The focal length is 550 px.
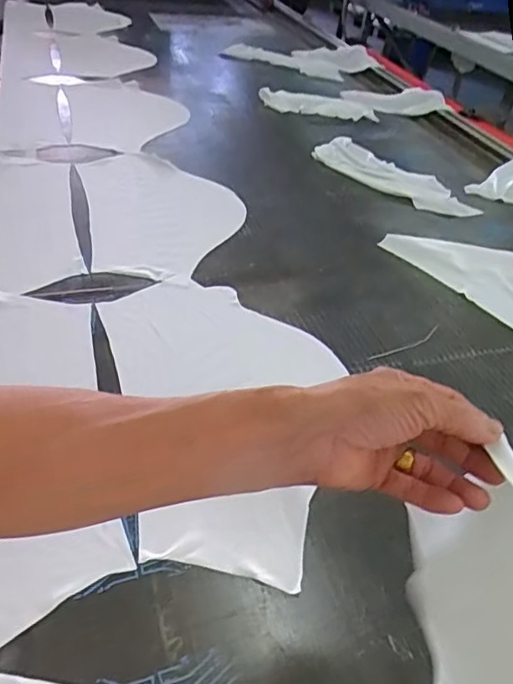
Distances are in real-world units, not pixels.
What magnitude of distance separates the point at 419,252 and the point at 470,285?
0.124 metres

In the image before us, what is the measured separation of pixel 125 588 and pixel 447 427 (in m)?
0.327

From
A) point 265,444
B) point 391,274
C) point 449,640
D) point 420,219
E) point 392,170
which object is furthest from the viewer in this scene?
point 392,170

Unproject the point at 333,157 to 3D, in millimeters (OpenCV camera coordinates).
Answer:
(193, -462, 1381)

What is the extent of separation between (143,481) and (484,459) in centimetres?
21.0

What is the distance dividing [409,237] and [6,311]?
735mm

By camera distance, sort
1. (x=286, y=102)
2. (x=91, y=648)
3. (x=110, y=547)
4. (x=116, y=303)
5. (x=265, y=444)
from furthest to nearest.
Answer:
(x=286, y=102)
(x=116, y=303)
(x=110, y=547)
(x=91, y=648)
(x=265, y=444)

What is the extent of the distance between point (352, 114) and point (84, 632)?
1710 millimetres

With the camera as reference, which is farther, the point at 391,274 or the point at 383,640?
the point at 391,274

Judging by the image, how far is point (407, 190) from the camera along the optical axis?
126.4 centimetres

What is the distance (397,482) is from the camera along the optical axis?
359 mm

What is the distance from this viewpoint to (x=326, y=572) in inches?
20.42

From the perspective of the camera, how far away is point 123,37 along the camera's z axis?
8.404ft

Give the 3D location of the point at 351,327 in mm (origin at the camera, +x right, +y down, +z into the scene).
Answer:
(143, -21, 830)

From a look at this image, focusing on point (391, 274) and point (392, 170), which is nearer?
point (391, 274)

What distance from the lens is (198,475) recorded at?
300 millimetres

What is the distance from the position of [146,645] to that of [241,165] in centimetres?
107.5

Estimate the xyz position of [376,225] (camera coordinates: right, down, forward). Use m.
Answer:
(0.245, -0.238, 1.124)

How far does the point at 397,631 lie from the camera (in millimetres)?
483

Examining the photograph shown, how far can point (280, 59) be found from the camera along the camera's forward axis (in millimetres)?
2405

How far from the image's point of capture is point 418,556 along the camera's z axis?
42.8 centimetres

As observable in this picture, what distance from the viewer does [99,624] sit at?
0.463 m

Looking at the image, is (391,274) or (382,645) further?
(391,274)
